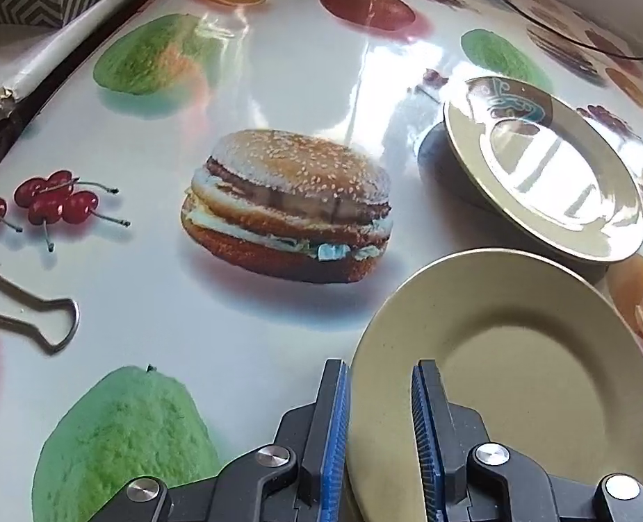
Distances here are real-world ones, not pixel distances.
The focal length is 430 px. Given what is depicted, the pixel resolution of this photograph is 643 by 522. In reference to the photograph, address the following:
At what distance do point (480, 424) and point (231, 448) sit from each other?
87 millimetres

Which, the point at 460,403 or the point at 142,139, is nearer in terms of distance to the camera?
the point at 460,403

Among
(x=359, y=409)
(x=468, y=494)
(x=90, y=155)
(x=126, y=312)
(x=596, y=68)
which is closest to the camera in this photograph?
(x=468, y=494)

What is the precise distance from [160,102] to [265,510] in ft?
0.681

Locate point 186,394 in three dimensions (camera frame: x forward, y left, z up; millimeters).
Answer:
(142, 49, -47)

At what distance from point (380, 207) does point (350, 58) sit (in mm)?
124

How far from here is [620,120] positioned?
0.314 metres

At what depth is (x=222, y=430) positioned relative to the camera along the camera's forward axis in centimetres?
13.8

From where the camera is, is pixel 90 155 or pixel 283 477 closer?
pixel 283 477

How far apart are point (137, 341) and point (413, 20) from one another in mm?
314

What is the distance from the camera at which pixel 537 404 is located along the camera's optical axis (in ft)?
0.479

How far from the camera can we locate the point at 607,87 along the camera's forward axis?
34.8cm

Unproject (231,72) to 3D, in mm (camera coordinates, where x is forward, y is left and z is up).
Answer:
(231, 55, 110)

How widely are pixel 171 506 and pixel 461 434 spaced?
2.47 inches

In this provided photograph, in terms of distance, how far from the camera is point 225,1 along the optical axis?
0.894 feet

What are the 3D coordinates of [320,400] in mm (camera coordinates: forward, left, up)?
(101, 1, -34)

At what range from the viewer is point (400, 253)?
188 mm

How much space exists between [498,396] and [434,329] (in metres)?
0.037

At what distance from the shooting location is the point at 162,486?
0.070 meters

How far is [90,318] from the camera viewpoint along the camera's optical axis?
0.487ft

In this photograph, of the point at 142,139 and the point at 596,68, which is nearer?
the point at 142,139

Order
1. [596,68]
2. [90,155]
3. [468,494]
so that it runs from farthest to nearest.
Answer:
[596,68] → [90,155] → [468,494]

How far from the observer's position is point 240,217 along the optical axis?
7.22 inches
